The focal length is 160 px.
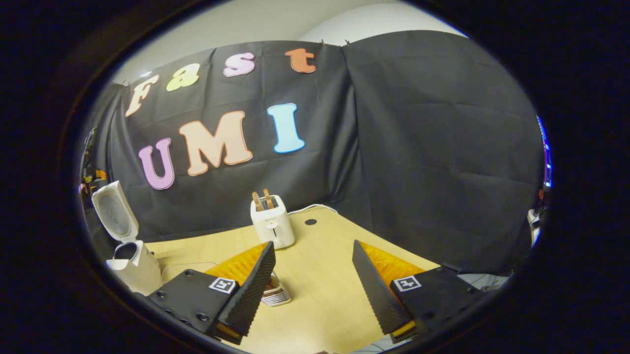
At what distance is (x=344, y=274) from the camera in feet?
1.251

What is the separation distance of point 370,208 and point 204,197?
101.1cm

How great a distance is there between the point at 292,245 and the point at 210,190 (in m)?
0.529

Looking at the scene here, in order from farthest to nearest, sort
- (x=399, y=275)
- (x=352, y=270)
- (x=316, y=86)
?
(x=316, y=86), (x=352, y=270), (x=399, y=275)

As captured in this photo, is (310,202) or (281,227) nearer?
(281,227)

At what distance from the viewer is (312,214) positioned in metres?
0.784

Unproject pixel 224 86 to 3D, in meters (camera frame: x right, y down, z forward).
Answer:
(-0.500, -0.605, 0.627)

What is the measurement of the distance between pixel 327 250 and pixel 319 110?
816mm

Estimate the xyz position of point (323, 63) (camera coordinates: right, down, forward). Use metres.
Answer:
(0.071, -0.952, 0.815)

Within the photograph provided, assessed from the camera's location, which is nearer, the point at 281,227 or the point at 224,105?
the point at 281,227

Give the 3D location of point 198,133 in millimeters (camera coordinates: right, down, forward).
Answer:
(-593, -278, 619)

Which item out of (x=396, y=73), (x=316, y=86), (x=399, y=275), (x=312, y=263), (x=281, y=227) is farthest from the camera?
(x=316, y=86)

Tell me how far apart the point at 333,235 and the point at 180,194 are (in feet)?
2.644

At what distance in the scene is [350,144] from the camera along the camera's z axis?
0.918m

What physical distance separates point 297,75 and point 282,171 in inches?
27.66

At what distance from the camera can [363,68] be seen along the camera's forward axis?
2.443 ft

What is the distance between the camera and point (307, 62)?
0.788 metres

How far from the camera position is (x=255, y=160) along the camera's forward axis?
30.25 inches

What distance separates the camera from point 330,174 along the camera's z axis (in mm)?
904

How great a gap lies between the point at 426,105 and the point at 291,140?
74.0 cm

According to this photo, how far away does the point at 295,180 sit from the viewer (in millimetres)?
827

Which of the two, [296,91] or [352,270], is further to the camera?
[296,91]

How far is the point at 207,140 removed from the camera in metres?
0.649
